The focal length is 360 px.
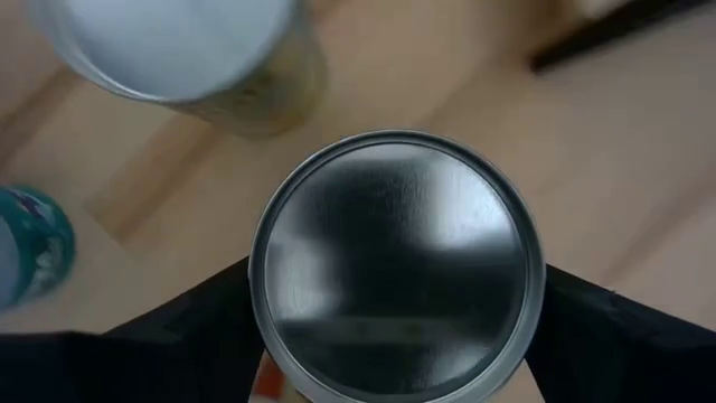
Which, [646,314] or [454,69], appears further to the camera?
[454,69]

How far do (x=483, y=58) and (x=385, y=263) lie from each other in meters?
0.161

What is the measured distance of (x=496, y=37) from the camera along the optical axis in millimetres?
193

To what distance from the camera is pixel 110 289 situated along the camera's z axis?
0.630ft

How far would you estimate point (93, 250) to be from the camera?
18.9cm

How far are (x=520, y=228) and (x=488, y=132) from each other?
136mm

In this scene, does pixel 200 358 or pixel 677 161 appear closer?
pixel 200 358

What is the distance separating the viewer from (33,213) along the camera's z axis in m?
0.172

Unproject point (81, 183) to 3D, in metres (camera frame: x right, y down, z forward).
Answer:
(-0.144, -0.011, 0.185)

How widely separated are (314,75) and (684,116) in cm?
21.0

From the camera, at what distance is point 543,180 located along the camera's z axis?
0.204 metres

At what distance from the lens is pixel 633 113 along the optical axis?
7.99 inches

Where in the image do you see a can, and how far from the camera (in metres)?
[398, 266], 0.075 metres

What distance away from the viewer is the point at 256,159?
0.191 meters

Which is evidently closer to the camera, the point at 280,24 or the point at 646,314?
the point at 646,314

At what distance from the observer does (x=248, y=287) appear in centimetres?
7.9

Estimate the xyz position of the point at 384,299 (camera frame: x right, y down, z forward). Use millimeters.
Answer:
(5, 19, 74)

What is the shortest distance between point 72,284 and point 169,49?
6.47 inches
